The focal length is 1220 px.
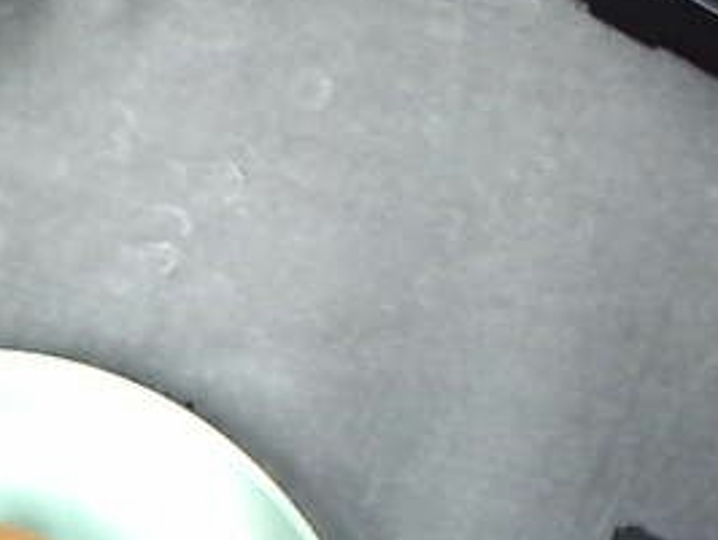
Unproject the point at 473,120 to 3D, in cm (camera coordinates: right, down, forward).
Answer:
(3.3, -4.4, 37.1)

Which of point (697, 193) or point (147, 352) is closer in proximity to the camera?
point (147, 352)

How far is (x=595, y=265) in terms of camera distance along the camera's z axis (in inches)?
13.88

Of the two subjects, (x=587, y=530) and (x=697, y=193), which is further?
(x=697, y=193)

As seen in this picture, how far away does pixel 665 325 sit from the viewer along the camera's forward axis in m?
0.35

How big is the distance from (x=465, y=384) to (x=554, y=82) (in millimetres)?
104

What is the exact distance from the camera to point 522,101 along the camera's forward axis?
376 mm

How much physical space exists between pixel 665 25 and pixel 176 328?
0.566 ft

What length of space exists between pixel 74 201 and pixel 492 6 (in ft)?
0.48

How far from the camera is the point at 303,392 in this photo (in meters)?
0.33

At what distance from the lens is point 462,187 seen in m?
0.36

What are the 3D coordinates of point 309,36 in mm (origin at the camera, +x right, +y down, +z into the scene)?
(-15, -72, 379)

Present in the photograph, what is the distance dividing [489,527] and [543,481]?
19 mm

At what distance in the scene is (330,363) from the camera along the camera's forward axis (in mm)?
330

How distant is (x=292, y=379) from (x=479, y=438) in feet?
0.17

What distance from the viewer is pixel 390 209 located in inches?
13.92

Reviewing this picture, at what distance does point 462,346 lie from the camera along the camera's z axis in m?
0.34

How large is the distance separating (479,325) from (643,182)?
69mm

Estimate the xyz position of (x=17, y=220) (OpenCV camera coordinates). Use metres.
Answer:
(-0.097, -0.014, 0.338)

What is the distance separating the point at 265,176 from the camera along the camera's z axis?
1.161 feet
